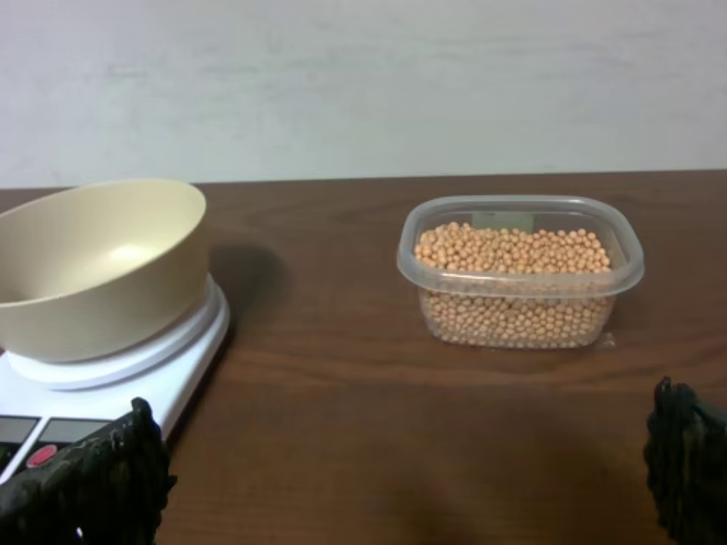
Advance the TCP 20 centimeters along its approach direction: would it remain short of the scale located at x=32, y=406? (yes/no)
no
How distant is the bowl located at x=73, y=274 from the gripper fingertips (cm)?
around 39 centimeters
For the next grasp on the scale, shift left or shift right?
left
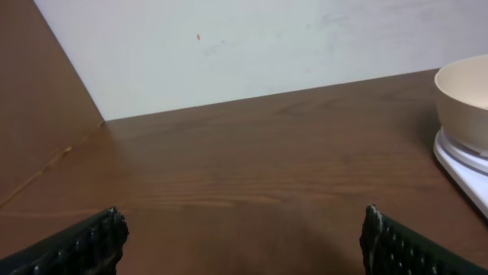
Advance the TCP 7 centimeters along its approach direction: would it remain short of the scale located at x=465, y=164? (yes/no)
yes
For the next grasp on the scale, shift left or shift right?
right
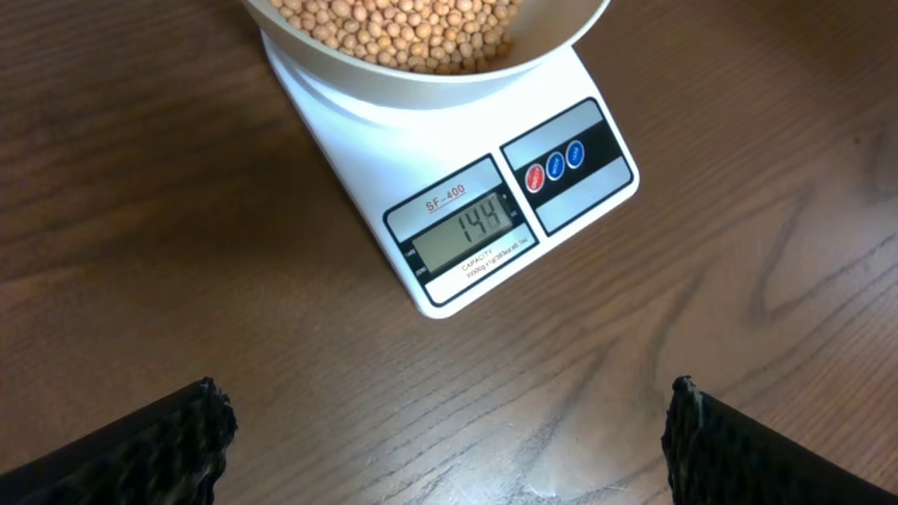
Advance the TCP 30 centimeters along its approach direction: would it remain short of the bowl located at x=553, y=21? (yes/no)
no
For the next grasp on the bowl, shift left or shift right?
right
